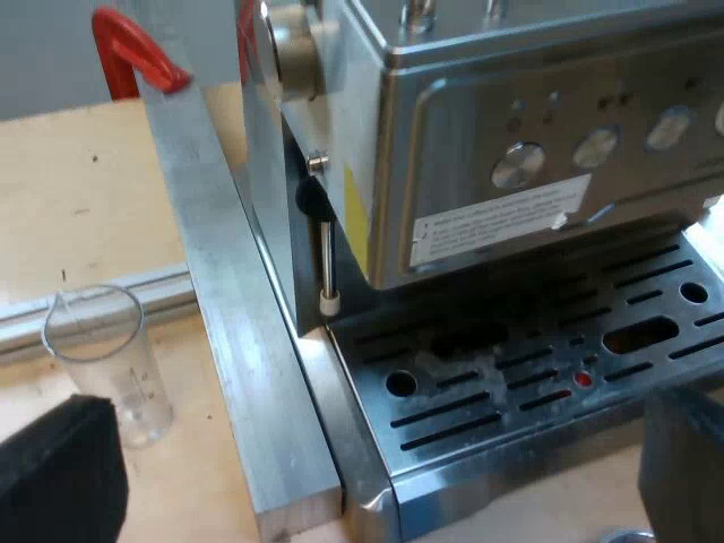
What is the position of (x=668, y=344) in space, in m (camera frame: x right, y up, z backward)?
(0.194, -0.036, -0.452)

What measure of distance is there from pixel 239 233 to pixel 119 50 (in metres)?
0.26

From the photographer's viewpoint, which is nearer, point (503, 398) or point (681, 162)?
point (681, 162)

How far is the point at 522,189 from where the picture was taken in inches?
9.54

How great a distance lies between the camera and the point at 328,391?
16.75 inches

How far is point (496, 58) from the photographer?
0.643 ft

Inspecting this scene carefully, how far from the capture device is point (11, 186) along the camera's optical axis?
596 millimetres

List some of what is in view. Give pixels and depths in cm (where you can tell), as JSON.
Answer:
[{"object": "drip tray", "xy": [532, 373], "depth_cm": 43.5}, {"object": "metal bar", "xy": [226, 317], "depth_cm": 46.0}, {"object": "red clamp", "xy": [136, 51], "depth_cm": 62.5}, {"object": "steam wand", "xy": [326, 255], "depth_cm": 39.2}, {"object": "espresso machine", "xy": [487, 136], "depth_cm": 21.7}, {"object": "measuring glass", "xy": [102, 362]}]

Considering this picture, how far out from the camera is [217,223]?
0.51 meters

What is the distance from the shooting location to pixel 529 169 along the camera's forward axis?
0.772 feet

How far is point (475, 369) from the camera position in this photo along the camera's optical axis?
43.5 cm

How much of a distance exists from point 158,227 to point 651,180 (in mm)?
418

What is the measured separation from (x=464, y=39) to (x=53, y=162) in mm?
526

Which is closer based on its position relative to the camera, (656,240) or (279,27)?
(279,27)

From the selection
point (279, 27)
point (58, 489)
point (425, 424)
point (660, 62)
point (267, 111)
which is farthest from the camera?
point (425, 424)

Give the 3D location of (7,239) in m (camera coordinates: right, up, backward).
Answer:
(-0.294, 0.040, -0.560)

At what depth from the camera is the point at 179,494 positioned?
0.44 metres

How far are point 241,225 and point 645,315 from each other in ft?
0.96
